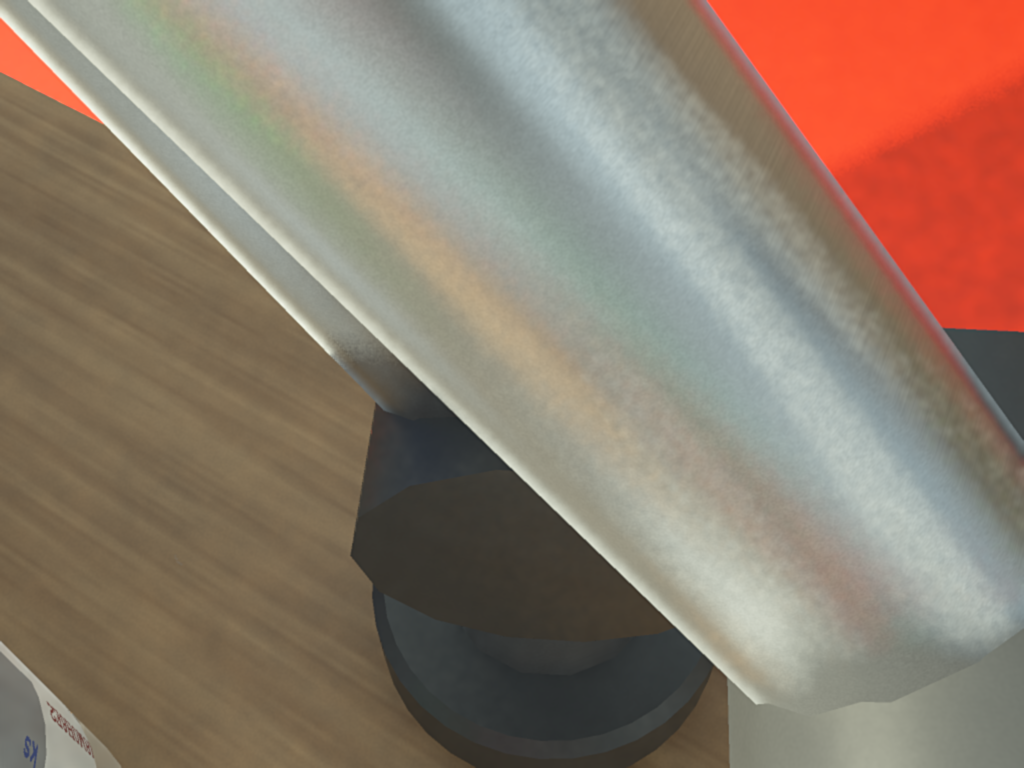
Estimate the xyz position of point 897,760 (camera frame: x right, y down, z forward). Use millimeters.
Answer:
(59, 57, 180)

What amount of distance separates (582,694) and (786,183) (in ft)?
0.743

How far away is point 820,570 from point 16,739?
198mm

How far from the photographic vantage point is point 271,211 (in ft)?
0.490

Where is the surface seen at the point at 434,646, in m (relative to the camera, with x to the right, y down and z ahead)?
(-0.023, 0.079, 0.357)

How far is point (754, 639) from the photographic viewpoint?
0.599ft

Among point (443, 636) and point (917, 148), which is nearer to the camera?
point (443, 636)

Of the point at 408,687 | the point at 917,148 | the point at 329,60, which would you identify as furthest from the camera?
the point at 917,148

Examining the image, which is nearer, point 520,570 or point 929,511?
point 929,511

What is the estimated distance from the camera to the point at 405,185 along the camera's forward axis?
0.447 ft

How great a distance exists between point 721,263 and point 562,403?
0.027 meters

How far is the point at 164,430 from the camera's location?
17.36 inches

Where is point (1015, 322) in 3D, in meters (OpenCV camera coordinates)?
(0.583, -0.071, 1.371)

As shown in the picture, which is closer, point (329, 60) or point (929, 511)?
point (329, 60)

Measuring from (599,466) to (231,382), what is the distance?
12.34 inches

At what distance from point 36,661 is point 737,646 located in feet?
0.942

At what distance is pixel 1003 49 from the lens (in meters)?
1.627

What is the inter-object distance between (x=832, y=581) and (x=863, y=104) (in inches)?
59.64

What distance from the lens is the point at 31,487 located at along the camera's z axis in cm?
42.8

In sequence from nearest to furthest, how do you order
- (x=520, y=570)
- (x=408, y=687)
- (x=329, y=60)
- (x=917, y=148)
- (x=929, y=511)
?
(x=329, y=60) < (x=929, y=511) < (x=520, y=570) < (x=408, y=687) < (x=917, y=148)

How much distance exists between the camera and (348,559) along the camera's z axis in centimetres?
41.1

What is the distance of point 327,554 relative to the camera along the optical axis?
412mm

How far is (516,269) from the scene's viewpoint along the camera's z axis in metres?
0.143
